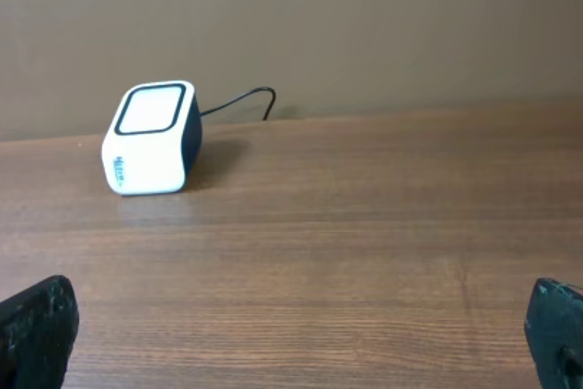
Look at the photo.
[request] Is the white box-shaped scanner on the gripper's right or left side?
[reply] Left.
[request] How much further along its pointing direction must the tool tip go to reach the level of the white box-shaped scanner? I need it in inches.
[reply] 14.3 in.
